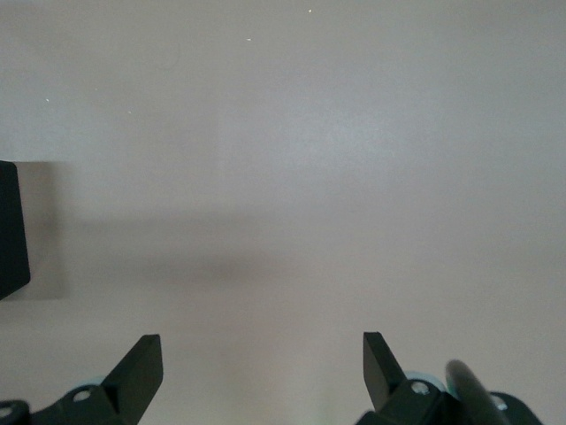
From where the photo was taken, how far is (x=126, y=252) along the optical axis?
62.2 centimetres

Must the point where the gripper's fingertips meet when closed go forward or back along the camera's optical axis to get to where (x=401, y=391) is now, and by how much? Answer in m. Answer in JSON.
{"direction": "back", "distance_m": 0.056}

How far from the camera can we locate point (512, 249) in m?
0.63

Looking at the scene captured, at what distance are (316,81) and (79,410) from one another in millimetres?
577

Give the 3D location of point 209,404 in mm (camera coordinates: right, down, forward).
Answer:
(-149, 372, 664)

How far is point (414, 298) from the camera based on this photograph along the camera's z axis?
2.104 feet

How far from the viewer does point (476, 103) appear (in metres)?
0.59

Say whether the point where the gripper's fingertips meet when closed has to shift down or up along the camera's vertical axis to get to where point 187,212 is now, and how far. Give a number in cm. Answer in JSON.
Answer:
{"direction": "up", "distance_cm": 6.3}

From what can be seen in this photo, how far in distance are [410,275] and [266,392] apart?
0.36 metres

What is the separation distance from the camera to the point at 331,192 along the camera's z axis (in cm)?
61.2

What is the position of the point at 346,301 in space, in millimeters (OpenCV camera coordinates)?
(114, 164, 640)

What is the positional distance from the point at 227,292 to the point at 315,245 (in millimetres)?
184

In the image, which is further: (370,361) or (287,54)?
(287,54)

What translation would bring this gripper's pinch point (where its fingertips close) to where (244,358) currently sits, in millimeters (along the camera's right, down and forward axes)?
(-67, 216, 489)

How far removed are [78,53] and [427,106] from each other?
60.5 centimetres

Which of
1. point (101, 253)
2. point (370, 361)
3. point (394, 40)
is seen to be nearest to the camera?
point (370, 361)

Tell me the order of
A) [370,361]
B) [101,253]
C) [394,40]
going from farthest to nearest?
[101,253]
[394,40]
[370,361]

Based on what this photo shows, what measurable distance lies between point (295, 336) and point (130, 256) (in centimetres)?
34.1

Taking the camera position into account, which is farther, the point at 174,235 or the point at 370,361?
the point at 174,235

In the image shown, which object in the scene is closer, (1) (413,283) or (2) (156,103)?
(2) (156,103)

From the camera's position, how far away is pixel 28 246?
61.5 cm

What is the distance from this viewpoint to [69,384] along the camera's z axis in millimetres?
653

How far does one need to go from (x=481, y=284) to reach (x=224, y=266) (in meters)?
0.48

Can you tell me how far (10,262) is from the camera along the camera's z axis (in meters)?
0.56

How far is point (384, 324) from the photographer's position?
0.65 m

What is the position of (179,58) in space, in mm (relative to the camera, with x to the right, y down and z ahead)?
(-179, -263, 578)

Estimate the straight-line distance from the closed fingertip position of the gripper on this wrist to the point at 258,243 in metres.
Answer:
0.46
